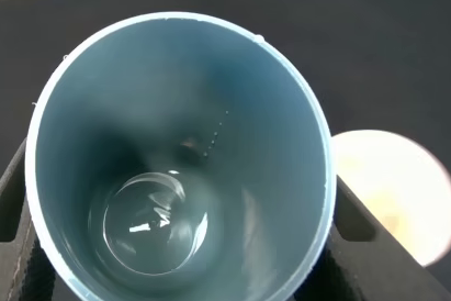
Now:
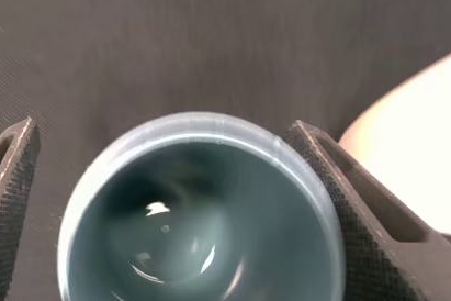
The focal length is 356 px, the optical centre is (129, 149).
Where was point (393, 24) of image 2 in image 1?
hidden
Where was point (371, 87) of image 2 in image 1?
hidden
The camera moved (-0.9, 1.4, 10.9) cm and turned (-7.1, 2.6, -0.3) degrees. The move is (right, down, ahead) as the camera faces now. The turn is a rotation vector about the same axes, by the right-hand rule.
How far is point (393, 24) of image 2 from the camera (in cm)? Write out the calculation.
In image 1: hidden, so can't triangulate
Estimated depth ≈ 20.3 cm
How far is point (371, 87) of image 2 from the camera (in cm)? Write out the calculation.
In image 1: hidden, so can't triangulate
Estimated depth ≈ 19.6 cm
